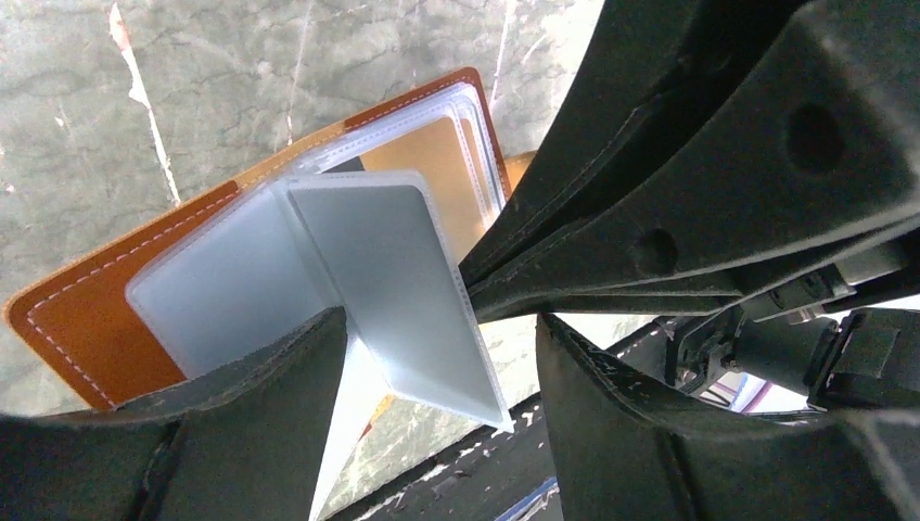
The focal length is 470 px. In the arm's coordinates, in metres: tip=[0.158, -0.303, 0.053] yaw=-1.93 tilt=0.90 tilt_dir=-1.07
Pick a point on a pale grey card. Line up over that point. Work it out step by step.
Pale grey card: at (391, 271)
Going straight down, the gripper lands at: (375, 287)
Offset right in the picture: about -0.016 m, ignoring height (the point only appears right of the landing spot because of the viewpoint)
Offset up in the picture: about 0.017 m
Picture right, in the arm's axes = (cos(yaw), sin(yaw)) = (cos(-1.93), sin(-1.93)) = (-0.352, -0.936)
Picture up, in the arm's axes = (-sin(yaw), cos(yaw)) = (0.936, -0.352)
Move = offset right * picture right + offset up * picture up = -0.016 * (-0.352, -0.936) + 0.017 * (0.936, -0.352) = (0.022, 0.009) m
New position = tip + move = (0.158, -0.303) + (0.022, 0.009) = (0.180, -0.294) m
Length of the move = sqrt(0.022^2 + 0.009^2) = 0.024 m
Lined up before moving (within 0.02 m)? 0.024 >= 0.02, so no
